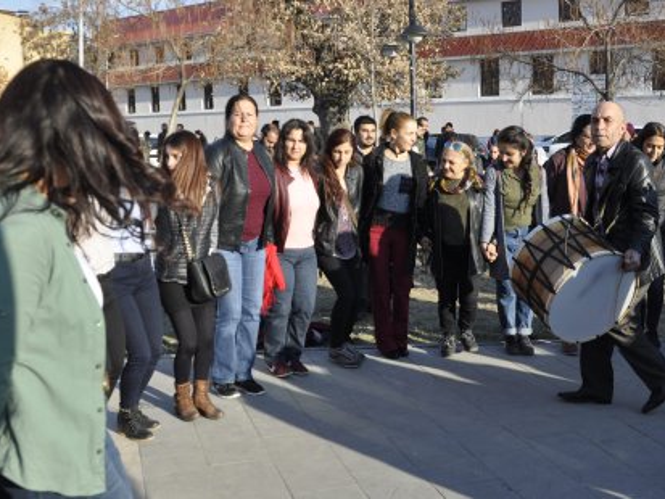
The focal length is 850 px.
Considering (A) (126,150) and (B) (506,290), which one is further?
(B) (506,290)

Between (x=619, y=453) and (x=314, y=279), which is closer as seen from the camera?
(x=619, y=453)

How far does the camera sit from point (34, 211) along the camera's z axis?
2.06 metres

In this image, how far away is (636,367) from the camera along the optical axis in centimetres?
512

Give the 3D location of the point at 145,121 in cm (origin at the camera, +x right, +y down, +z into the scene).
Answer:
(-1144, -785, 5231)

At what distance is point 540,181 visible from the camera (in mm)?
6687

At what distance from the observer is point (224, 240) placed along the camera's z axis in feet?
17.2

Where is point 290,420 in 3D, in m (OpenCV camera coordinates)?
(-0.25, 1.04, 5.17)

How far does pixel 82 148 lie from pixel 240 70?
89.1 ft

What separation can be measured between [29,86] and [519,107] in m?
36.4

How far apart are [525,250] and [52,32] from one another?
22108 mm

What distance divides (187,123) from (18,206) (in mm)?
49192

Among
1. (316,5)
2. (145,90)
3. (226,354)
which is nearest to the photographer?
(226,354)

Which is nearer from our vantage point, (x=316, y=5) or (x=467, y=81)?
(x=316, y=5)

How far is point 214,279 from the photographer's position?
192 inches

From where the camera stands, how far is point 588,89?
3106cm

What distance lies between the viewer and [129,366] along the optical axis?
461cm

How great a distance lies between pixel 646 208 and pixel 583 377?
1.18 metres

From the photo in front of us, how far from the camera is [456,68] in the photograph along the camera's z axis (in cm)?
3808

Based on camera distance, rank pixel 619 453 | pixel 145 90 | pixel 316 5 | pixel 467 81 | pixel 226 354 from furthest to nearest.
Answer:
pixel 145 90, pixel 467 81, pixel 316 5, pixel 226 354, pixel 619 453

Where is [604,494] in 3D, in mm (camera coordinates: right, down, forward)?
(1295, 1168, 3997)

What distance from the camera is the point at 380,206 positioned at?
6.43m

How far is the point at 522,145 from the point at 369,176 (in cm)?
120
